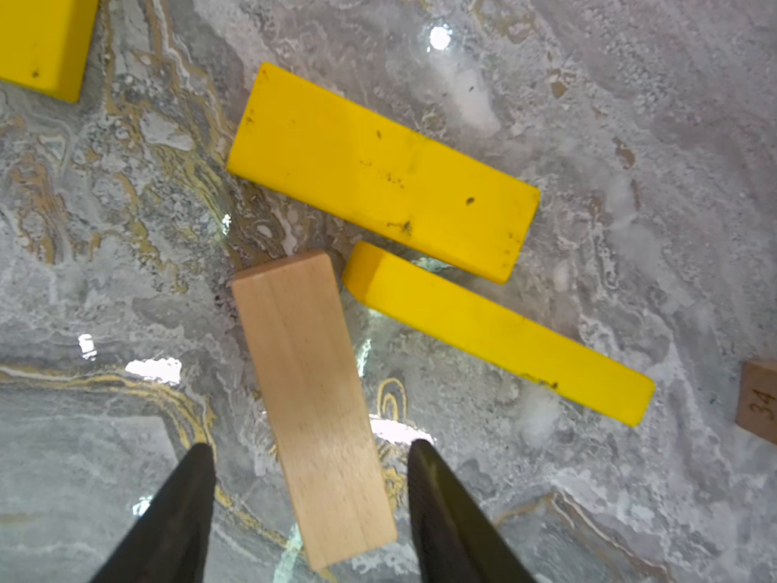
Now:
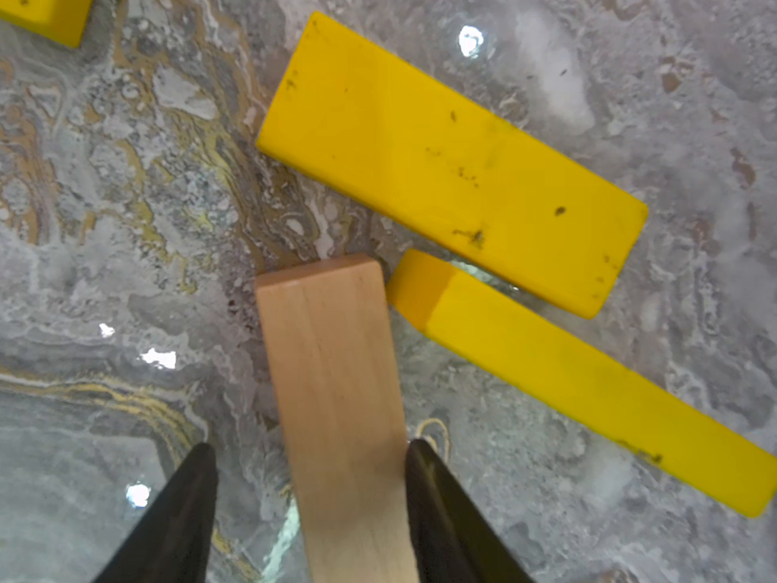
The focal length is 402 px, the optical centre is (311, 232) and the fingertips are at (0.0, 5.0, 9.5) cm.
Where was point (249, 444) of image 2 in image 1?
[241, 414]
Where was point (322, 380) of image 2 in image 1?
[292, 350]
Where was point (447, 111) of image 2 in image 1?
[374, 130]
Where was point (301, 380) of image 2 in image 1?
[276, 352]
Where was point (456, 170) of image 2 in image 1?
[385, 175]
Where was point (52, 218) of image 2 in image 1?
[64, 241]
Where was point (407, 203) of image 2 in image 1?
[350, 205]
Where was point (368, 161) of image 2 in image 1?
[317, 174]
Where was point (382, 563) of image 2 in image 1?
[351, 497]
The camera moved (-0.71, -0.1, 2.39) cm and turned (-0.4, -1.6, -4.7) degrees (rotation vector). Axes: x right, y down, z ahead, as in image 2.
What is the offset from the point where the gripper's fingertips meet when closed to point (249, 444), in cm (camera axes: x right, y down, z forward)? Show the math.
Match in image 1: (241, 414)
Lens distortion: small
Corrected for the turn = (241, 414) rotated by (0.4, 1.6, 4.7) degrees = (238, 404)
Parallax in y = 404 − 444 = -40 px
Pixels from centre = 404 − 232 = 172 px
Depth = (focal length × move down − pixels from centre × move ahead) ÷ parallax = (402 × (-0.1) − 172 × 2.39) ÷ (-40) = (-40.2 − 411.08) ÷ (-40) = -451.28 ÷ (-40) = 11.3 cm
Right of the camera ≈ -1.8 cm
Down from the camera ≈ 5.6 cm
From the fingertips = (right, down, depth) − fingertips = (-1.8, 5.6, 11.3) − (0.0, 5.0, 9.5) = (-1.8, 0.6, 1.8) cm
Would closing now pinch that exact spot? maybe
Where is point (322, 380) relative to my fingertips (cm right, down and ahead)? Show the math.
Match in image 1: (292, 350)
Lens distortion: small
Corrected for the turn = (292, 350) rotated by (0.4, 1.6, 4.7) degrees = (294, 345)
Parallax in y = 345 − 380 = -35 px
Pixels from centre = 345 − 232 = 113 px
Depth = (focal length × move down − pixels from centre × move ahead) ÷ parallax = (402 × (-0.1) − 113 × 2.39) ÷ (-35) = (-40.2 − 270.07) ÷ (-35) = -310.27 ÷ (-35) = 8.9 cm
Right of the camera ≈ 0.2 cm
Down from the camera ≈ 3.0 cm
From the fingertips = (right, down, depth) − fingertips = (0.2, 3.0, 8.9) − (0.0, 5.0, 9.5) = (0.2, -2.0, -0.6) cm
Would closing now pinch that exact spot? no
